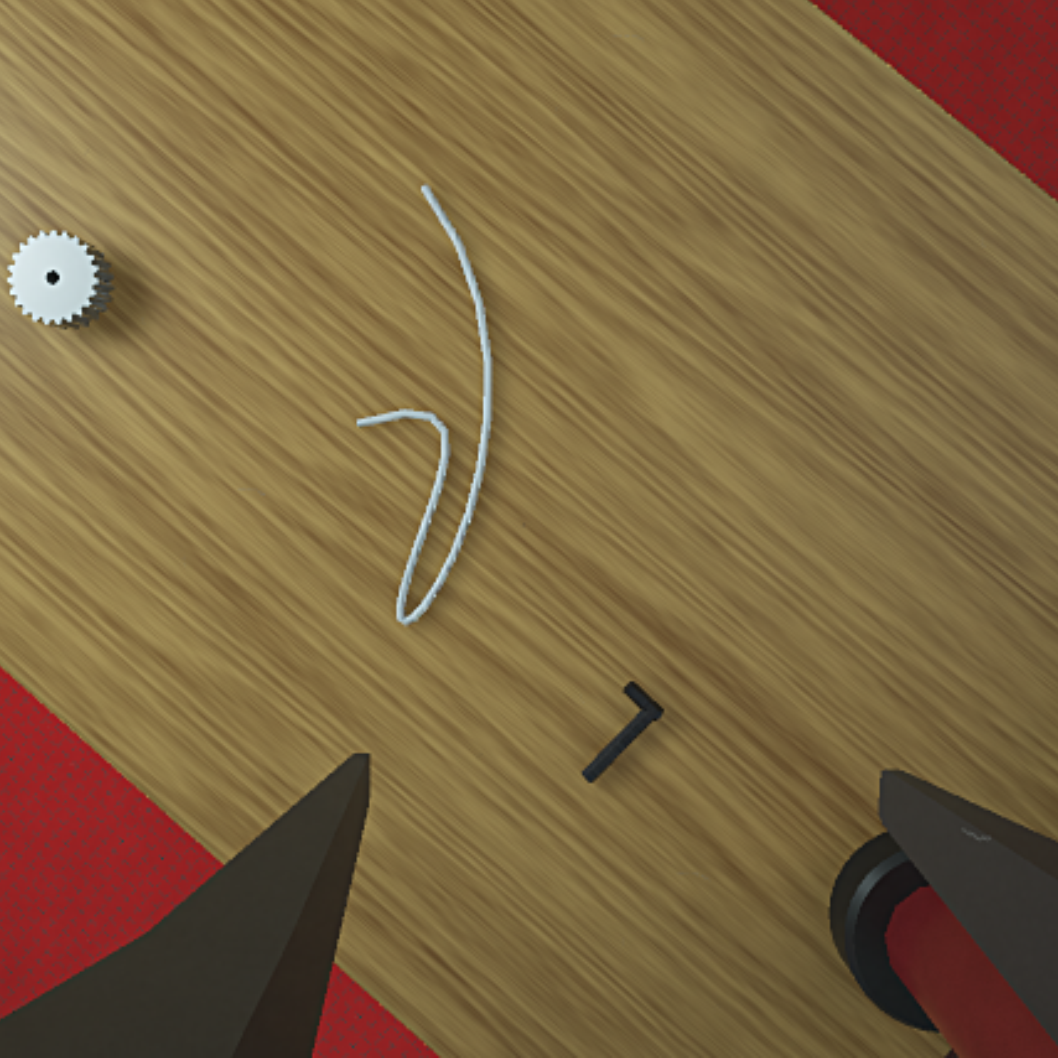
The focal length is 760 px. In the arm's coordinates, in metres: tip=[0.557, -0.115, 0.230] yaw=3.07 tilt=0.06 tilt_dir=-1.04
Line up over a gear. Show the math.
Gear: at (60, 281)
Going straight down, the gripper lands at: (536, 542)
Offset right in the image ≈ -0.238 m
Offset up in the image ≈ 0.123 m
Image right, in the arm's axes = (cos(yaw), sin(yaw)) = (cos(3.07), sin(3.07)) = (-0.997, 0.072)
Image up, in the arm's axes = (-sin(yaw), cos(yaw)) = (-0.072, -0.997)
Move = offset right * image right + offset up * image up = -0.238 * (-0.997, 0.072) + 0.123 * (-0.072, -0.997) = (0.228, -0.140) m
New position = tip + move = (0.557, -0.115) + (0.228, -0.140) = (0.785, -0.255) m
Length of the move = sqrt(0.228^2 + (-0.140)^2) = 0.268 m
Lined up before the move (within 0.02 m)? 0.268 >= 0.02, so no
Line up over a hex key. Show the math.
Hex key: at (628, 732)
Going straight down, the gripper lands at: (536, 542)
Offset right in the image ≈ 0.047 m
Offset up in the image ≈ -0.091 m
Image right, in the arm's axes = (cos(yaw), sin(yaw)) = (cos(3.07), sin(3.07)) = (-0.997, 0.072)
Image up, in the arm's axes = (-sin(yaw), cos(yaw)) = (-0.072, -0.997)
Move = offset right * image right + offset up * image up = 0.047 * (-0.997, 0.072) + (-0.091) * (-0.072, -0.997) = (-0.040, 0.094) m
New position = tip + move = (0.557, -0.115) + (-0.040, 0.094) = (0.517, -0.021) m
Length of the move = sqrt((-0.040)^2 + 0.094^2) = 0.102 m
Lined up before the move (within 0.02 m)? 0.102 >= 0.02, so no
